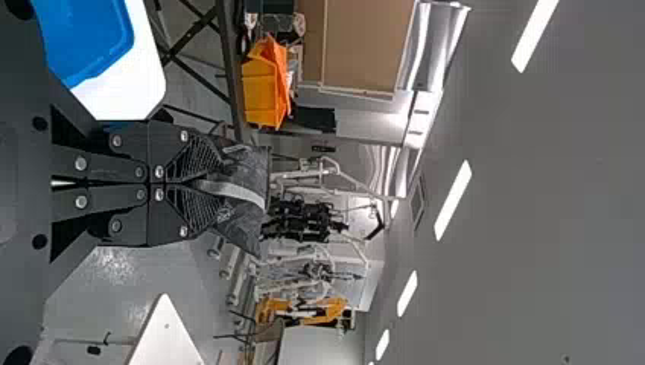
How far is the spot at x=589, y=26 from where the picture was taken? Give it in m.
That's 2.23 m.

Find the depth of the spot at x=501, y=201. Give it in m.
Roughly 3.15 m.

distance from camera to the spot at x=479, y=192? Give it in m.
3.60 m or so.

Tell me the distance between the camera and the spot at x=247, y=317. Give it in m.
Approximately 4.84 m.

